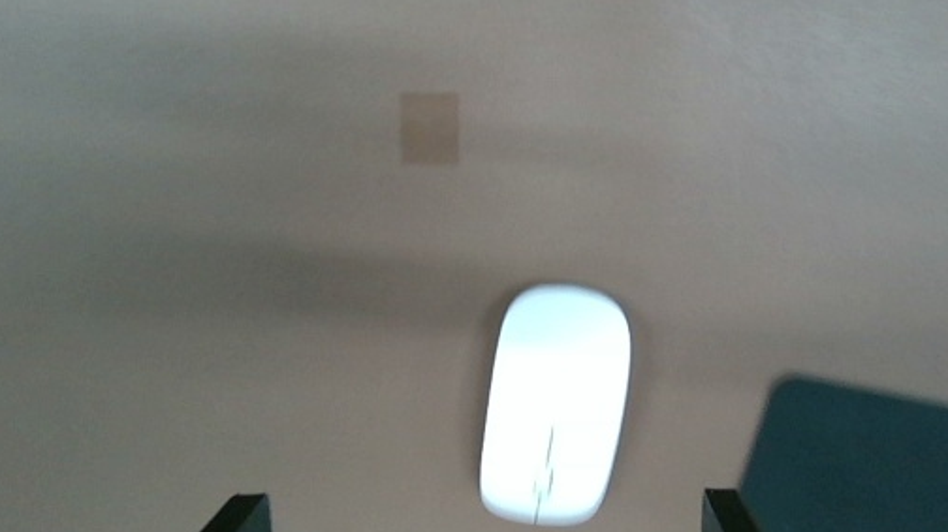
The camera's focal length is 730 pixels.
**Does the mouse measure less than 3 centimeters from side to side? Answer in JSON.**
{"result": false}

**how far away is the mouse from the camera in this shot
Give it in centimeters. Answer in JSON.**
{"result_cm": 32.3}

